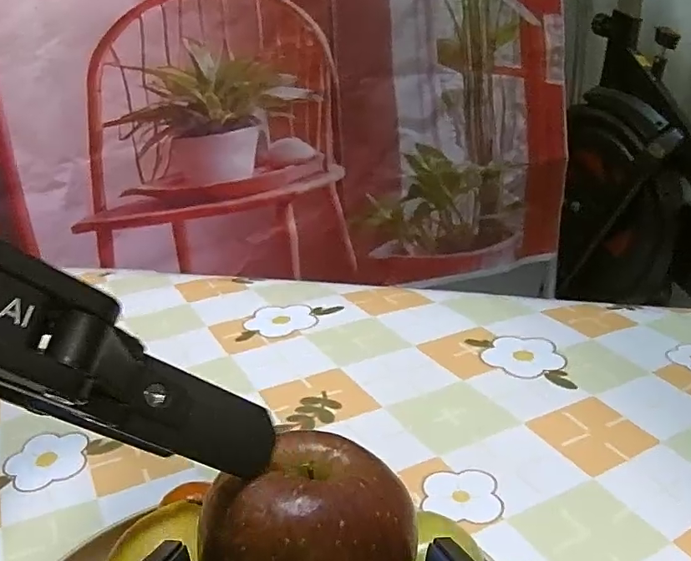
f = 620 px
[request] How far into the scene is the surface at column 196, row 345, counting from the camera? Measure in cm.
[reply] 43.6 centimetres.
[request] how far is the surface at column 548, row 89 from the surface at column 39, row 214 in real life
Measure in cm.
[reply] 96.9 centimetres.
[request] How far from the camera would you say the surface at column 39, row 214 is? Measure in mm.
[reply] 888 millimetres.
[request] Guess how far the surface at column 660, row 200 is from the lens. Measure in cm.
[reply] 113.6 centimetres.
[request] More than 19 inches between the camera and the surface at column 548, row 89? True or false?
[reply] True.
